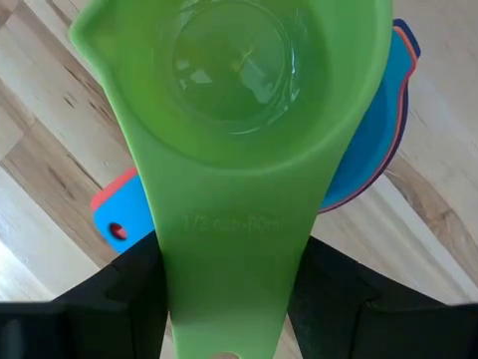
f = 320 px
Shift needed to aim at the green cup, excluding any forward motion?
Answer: 0.1 cm to the right, then 5.2 cm up
